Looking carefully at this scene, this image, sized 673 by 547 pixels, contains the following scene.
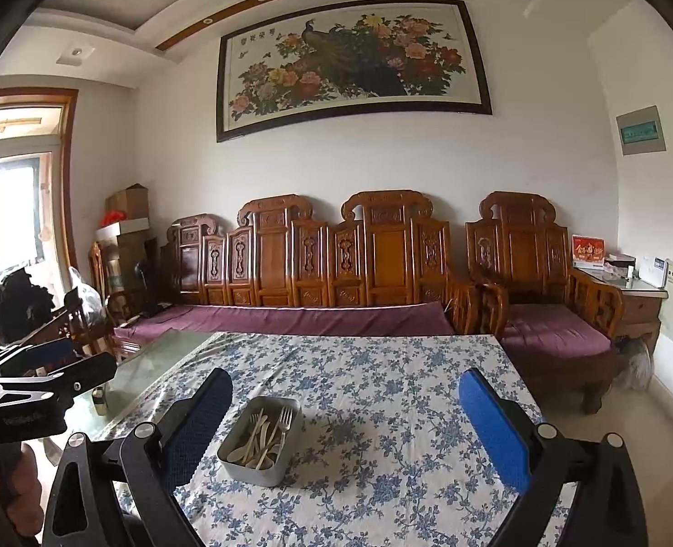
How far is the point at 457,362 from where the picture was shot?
0.728 m

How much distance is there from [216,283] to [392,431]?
164.4cm

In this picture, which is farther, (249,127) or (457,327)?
(249,127)

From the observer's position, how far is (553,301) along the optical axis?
1.299m

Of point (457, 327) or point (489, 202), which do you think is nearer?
point (457, 327)

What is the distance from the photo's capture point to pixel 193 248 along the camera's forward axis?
188.2 cm

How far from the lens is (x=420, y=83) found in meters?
1.357

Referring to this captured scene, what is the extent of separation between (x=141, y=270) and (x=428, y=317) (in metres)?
1.906

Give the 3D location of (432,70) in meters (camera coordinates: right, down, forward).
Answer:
(0.567, -1.260, 1.312)

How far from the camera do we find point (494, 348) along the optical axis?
2.528 ft

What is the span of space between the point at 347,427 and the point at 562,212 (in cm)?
176.7

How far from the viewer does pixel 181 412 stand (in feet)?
0.258

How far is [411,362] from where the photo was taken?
0.760 metres

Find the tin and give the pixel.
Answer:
[255, 464]

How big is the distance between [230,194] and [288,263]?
67.3 centimetres

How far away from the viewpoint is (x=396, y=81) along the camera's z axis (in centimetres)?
138.5

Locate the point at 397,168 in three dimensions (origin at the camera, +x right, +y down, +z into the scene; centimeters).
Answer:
(35.3, -62.1, 153.6)

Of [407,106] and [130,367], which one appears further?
[407,106]
